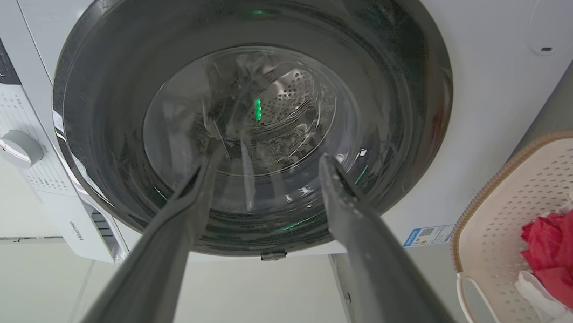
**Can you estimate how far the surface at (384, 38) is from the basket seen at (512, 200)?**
32.2 centimeters

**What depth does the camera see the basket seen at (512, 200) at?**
41.1 centimeters

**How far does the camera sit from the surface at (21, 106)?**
31.9 centimeters

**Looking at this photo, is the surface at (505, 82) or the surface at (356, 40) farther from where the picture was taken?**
the surface at (505, 82)

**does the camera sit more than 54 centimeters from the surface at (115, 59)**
no

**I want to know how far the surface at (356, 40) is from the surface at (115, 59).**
24.4 centimeters

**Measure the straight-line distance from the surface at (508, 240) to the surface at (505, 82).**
26.1 centimeters

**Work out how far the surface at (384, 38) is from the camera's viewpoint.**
27.7 centimeters

